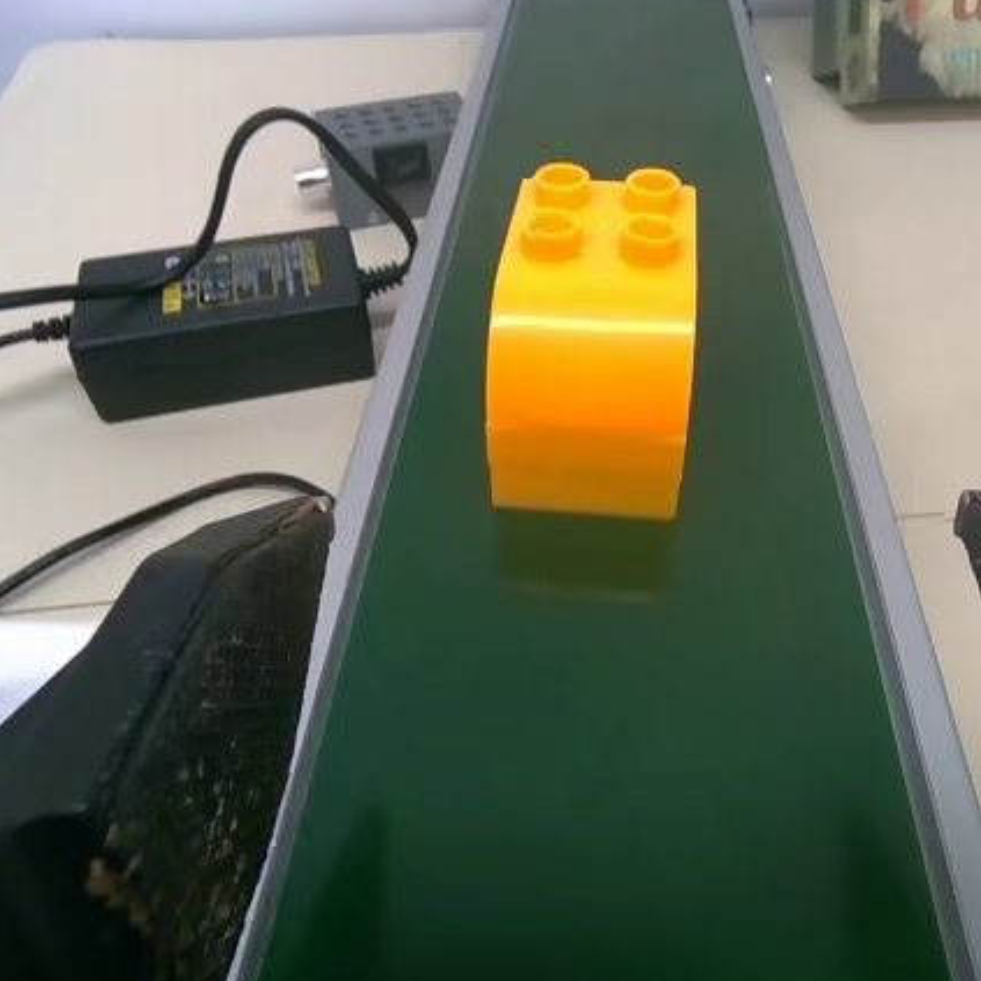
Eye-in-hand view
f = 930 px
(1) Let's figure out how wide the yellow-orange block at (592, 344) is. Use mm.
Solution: Approximately 29 millimeters.
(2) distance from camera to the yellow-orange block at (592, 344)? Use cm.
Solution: Approximately 12.9 centimeters.
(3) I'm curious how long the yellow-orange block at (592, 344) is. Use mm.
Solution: Approximately 55 millimeters.
